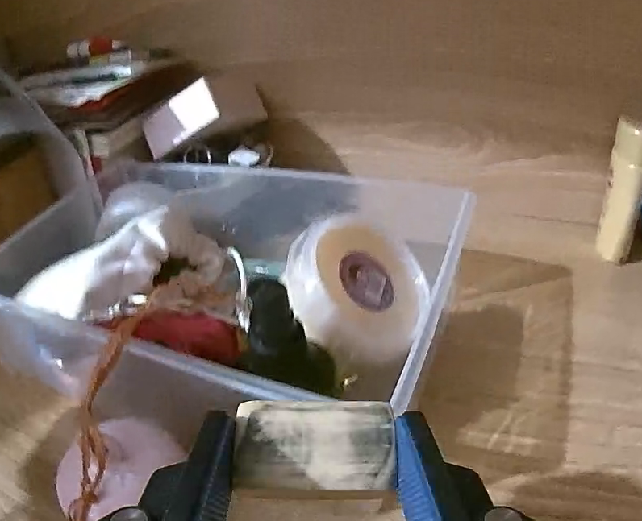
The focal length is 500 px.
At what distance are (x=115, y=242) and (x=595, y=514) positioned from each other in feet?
0.828

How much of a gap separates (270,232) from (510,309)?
0.533 feet

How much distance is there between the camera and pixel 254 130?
400 millimetres

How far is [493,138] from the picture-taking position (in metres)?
0.353

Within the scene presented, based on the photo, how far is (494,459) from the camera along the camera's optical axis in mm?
204

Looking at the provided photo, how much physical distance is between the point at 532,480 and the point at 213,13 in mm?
394

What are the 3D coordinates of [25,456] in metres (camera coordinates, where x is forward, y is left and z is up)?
(0.223, 0.163, -0.104)

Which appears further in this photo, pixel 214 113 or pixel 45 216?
pixel 214 113

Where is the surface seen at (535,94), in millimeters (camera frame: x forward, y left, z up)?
(323, -154, 122)

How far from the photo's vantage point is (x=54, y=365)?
238 mm

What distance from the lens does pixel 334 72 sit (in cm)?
36.8

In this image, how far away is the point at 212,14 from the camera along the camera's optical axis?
370 millimetres

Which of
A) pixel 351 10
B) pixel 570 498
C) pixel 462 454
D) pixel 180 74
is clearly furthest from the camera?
pixel 180 74

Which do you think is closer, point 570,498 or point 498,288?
point 570,498

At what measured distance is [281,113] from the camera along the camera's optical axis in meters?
0.403

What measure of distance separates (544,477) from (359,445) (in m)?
0.131

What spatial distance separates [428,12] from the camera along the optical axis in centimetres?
31.8

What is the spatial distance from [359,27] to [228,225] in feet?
0.577

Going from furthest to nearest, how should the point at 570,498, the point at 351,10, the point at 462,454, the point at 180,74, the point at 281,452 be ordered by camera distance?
the point at 180,74
the point at 351,10
the point at 462,454
the point at 570,498
the point at 281,452

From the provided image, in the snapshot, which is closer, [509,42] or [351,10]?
[509,42]

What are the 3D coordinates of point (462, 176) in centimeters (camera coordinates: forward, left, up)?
(37.9, -11.1, 6.7)

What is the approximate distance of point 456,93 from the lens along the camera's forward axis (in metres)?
0.345

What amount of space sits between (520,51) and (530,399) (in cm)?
23.5
